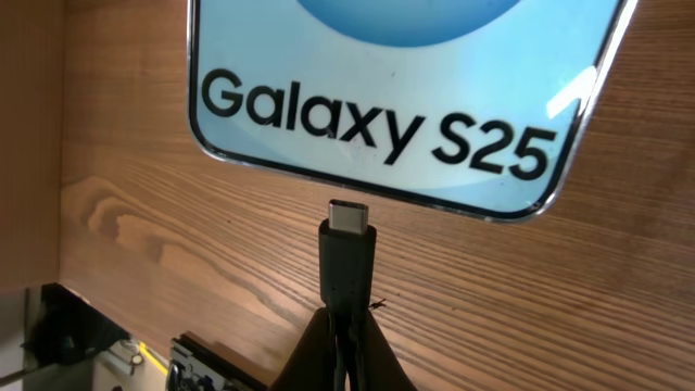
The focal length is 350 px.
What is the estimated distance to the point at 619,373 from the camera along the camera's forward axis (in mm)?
247

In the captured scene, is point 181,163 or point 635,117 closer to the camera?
point 635,117

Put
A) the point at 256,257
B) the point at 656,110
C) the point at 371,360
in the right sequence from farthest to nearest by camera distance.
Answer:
1. the point at 256,257
2. the point at 656,110
3. the point at 371,360

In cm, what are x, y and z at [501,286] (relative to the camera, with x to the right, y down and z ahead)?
(12.7, 7.4, 28.3)

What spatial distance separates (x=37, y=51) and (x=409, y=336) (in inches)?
29.46

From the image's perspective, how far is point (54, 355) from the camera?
1.709 metres

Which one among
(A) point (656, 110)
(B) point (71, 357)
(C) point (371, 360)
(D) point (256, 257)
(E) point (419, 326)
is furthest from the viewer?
(B) point (71, 357)

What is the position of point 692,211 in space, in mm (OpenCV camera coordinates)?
(223, 11, 224)

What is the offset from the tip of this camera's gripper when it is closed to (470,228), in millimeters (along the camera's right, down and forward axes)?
(106, -7, 198)

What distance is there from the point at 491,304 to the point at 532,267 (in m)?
0.045

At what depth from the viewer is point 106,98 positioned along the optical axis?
568 mm

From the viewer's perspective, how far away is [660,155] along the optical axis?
0.754ft

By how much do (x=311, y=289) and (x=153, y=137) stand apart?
331mm

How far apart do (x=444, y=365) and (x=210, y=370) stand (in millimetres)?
290

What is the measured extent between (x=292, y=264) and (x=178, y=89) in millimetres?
290

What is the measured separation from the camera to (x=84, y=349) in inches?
68.06

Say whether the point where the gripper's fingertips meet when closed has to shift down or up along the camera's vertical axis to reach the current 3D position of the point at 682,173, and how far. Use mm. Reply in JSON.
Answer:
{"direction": "up", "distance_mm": 49}

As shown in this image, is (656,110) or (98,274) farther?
(98,274)

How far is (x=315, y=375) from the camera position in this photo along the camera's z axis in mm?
60

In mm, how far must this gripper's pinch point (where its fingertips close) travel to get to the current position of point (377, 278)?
250

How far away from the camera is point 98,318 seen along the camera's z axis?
1.719 m

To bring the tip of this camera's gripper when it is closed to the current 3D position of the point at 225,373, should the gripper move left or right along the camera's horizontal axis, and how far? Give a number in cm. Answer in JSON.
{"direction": "left", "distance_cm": 14.5}

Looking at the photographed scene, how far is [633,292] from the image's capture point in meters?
0.240

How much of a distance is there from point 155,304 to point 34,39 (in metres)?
0.496

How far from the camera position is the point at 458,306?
301 mm

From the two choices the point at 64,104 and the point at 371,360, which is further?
the point at 64,104

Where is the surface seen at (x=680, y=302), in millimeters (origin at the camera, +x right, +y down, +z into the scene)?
(220, 70, 229)
